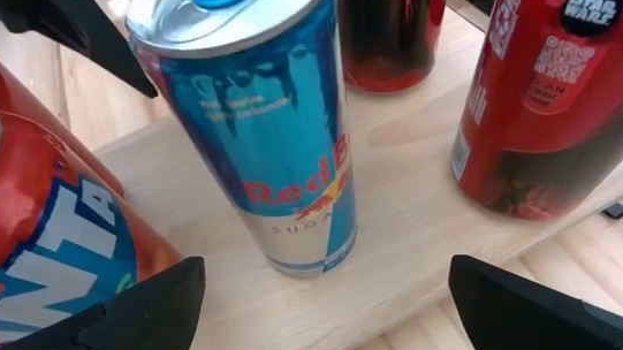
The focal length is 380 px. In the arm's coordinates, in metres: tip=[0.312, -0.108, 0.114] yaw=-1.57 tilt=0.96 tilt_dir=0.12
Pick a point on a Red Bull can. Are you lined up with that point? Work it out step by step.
Red Bull can: pixel (236, 52)
Going straight down, the gripper lands at: (347, 339)
Offset right in the image ≈ -0.013 m
Offset up in the image ≈ 0.025 m
Image right, in the arm's axes = (cos(yaw), sin(yaw)) = (cos(-1.57), sin(-1.57)) = (0.001, -1.000)
Image up, in the arm's axes = (-sin(yaw), cos(yaw)) = (1.000, 0.001)
Move = offset right · image right + offset up · image up = -0.013 · (0.001, -1.000) + 0.025 · (1.000, 0.001) = (0.025, 0.013) m
New position = tip + move = (0.312, -0.108) + (0.025, 0.013) = (0.337, -0.095) m
Distance to move = √(0.025² + 0.013²) = 0.028 m
Lined up (within 0.02 m)? 0.028 ≥ 0.02, so no
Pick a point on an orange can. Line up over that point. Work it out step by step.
Orange can: pixel (44, 244)
Going straight down, the gripper lands at: (347, 339)
Offset right in the image ≈ -0.074 m
Offset up in the image ≈ 0.001 m
Image right, in the arm's axes = (cos(yaw), sin(yaw)) = (cos(-1.57), sin(-1.57)) = (0.001, -1.000)
Image up, in the arm's axes = (-sin(yaw), cos(yaw)) = (1.000, 0.001)
Move = offset right · image right + offset up · image up = -0.074 · (0.001, -1.000) + 0.001 · (1.000, 0.001) = (0.001, 0.074) m
New position = tip + move = (0.312, -0.108) + (0.001, 0.074) = (0.313, -0.034) m
Distance to move = √(0.001² + 0.074²) = 0.074 m
Lined up before moving (within 0.02 m)? 0.074 ≥ 0.02, so no
